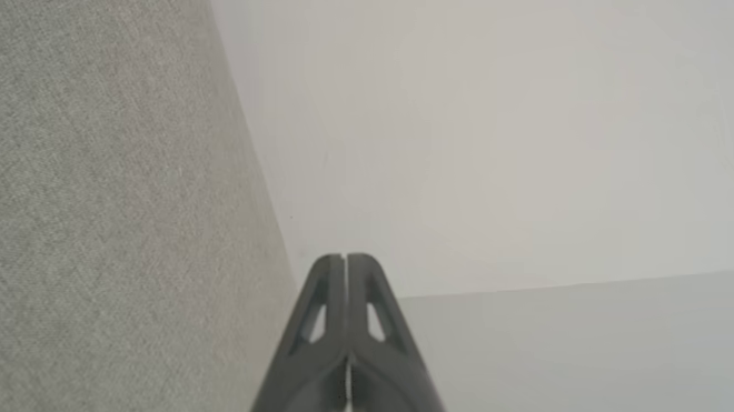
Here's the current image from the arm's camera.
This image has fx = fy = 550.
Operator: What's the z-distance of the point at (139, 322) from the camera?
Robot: 9.1 in.
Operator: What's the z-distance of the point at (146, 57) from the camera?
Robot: 9.9 in.
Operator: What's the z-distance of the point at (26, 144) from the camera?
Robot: 6.8 in.
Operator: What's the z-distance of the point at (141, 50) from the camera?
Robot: 9.8 in.
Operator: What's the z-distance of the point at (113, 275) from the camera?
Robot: 8.5 in.
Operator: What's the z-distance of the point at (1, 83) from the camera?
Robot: 6.5 in.
